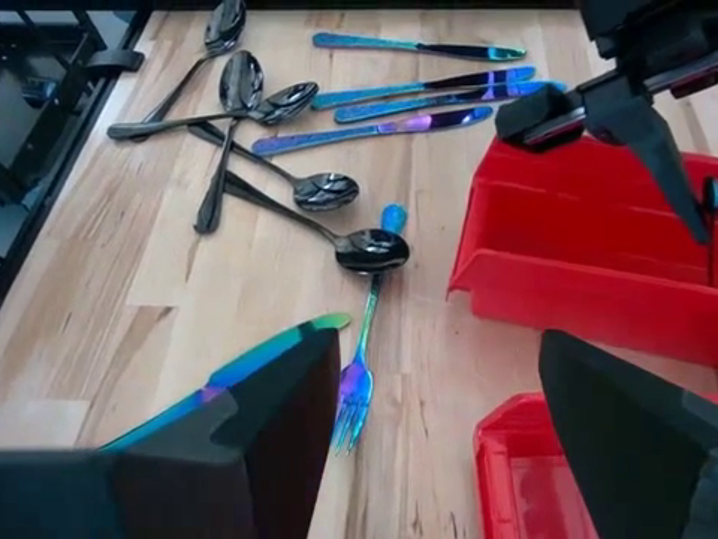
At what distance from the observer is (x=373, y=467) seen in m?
0.305

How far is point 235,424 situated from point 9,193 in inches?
73.94

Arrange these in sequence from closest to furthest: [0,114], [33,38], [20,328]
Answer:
[20,328]
[0,114]
[33,38]

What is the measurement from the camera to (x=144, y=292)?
15.28 inches

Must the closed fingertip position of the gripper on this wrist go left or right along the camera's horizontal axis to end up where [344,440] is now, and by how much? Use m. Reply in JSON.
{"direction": "left", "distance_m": 0.028}

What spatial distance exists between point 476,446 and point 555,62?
40.3cm

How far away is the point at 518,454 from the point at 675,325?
121 millimetres

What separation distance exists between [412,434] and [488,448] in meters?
0.067

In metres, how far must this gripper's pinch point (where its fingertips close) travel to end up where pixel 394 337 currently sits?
0.242

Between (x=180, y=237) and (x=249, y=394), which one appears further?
(x=180, y=237)

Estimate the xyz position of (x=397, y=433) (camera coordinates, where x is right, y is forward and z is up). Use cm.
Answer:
(2.5, 31.4, -10.6)

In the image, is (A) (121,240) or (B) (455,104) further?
(B) (455,104)

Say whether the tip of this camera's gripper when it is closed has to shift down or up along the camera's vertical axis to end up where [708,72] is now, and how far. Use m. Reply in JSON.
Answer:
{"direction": "up", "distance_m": 0.111}

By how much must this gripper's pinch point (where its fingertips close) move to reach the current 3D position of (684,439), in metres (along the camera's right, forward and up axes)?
(0.022, -0.049, -0.004)

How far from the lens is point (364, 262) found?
35.6 cm

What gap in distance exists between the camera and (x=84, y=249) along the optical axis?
0.416 meters

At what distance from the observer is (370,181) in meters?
0.424

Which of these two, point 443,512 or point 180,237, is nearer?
point 443,512

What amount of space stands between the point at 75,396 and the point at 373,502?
0.217 m

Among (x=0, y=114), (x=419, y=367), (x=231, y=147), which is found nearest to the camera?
(x=419, y=367)

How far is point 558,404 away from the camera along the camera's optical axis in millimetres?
94

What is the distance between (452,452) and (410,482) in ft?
0.104

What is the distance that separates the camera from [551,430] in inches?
9.89

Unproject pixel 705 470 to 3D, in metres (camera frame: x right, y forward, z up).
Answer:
(0.042, 0.056, -0.025)

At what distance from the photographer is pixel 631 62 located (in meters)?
0.219

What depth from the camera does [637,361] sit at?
1.034ft

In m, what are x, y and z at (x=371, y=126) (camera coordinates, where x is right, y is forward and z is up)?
(0.013, 0.454, 0.133)
